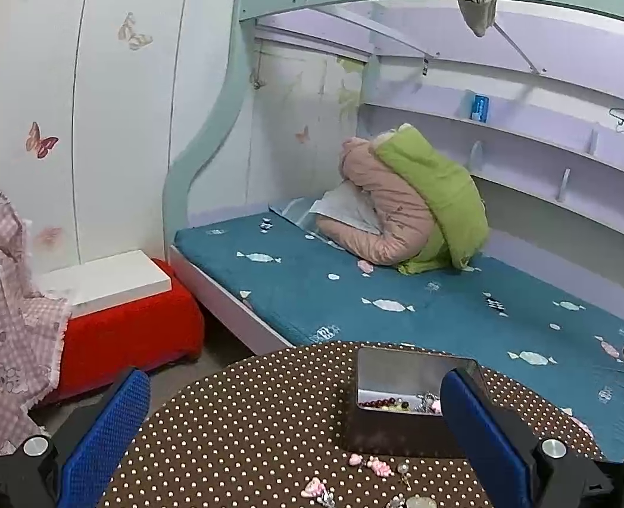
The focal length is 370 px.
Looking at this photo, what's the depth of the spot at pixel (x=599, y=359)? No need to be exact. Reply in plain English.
I'd estimate 3 ft.
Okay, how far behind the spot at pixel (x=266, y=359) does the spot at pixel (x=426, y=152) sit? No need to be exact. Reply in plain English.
Depth difference is 3 ft.
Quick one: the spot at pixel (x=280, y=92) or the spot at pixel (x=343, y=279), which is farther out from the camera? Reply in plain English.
The spot at pixel (x=280, y=92), it's more distant.
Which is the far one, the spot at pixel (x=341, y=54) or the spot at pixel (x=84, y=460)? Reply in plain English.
The farther one is the spot at pixel (x=341, y=54).
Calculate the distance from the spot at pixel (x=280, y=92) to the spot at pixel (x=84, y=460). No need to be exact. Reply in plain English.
Roughly 6 ft in a straight line.
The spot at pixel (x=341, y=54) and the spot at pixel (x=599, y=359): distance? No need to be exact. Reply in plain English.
roughly 6 ft
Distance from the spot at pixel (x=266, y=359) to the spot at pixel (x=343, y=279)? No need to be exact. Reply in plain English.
About 3 ft apart.
